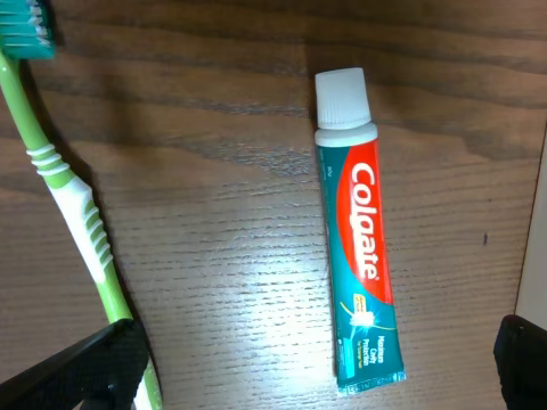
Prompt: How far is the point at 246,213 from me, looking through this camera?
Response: 14.7 centimetres from the camera.

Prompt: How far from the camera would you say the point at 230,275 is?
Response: About 15.6 centimetres from the camera.

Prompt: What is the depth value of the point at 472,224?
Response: Estimated at 15.4 centimetres.

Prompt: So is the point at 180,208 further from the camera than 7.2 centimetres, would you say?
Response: yes

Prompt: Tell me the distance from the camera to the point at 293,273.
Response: 15.8 centimetres from the camera.

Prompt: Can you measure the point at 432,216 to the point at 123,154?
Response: Best guess: 12.4 centimetres.

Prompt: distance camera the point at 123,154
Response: Around 13.8 centimetres.

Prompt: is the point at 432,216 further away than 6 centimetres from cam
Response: yes

